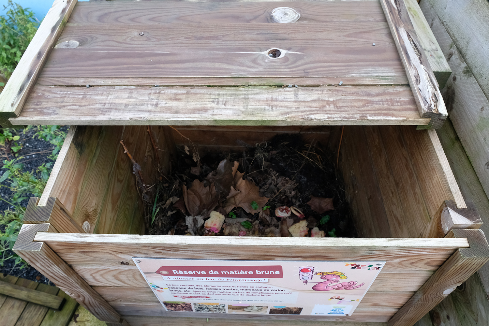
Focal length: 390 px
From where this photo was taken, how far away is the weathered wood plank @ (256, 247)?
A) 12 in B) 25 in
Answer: B)
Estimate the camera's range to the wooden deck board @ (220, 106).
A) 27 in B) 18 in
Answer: A)
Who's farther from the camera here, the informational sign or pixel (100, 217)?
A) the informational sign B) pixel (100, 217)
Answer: B)
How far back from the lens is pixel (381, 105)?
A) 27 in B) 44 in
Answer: A)
